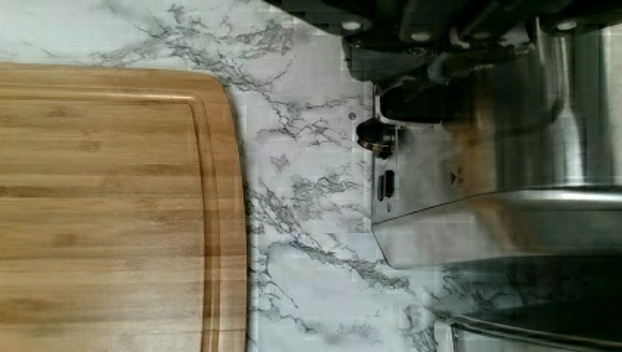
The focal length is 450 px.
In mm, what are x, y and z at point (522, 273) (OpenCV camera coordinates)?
(147, 73, 327)

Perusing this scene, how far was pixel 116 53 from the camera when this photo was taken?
316 mm

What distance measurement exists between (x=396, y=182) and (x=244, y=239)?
0.342 ft

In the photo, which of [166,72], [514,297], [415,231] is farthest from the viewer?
[514,297]

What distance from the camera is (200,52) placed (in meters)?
0.325

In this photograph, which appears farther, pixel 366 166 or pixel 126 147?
pixel 366 166

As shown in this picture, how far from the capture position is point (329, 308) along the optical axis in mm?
303

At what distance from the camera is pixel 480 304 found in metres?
0.319

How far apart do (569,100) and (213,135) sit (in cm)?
20.8

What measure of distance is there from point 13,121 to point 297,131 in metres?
0.179

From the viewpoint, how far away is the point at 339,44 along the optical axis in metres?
0.343

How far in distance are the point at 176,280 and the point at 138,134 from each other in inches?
3.77

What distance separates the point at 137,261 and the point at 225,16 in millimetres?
183

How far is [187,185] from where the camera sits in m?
0.289

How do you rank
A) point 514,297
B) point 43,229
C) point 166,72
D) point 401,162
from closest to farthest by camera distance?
point 401,162, point 43,229, point 166,72, point 514,297

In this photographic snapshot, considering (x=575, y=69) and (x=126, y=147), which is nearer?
(x=575, y=69)

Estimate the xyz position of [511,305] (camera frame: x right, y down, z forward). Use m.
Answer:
(0.136, 0.095, 0.321)

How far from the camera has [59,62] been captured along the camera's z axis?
310 millimetres

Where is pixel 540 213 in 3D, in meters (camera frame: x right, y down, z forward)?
(0.077, 0.014, 0.157)

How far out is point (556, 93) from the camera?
16.0 centimetres

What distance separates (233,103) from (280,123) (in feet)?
0.119

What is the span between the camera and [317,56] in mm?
338
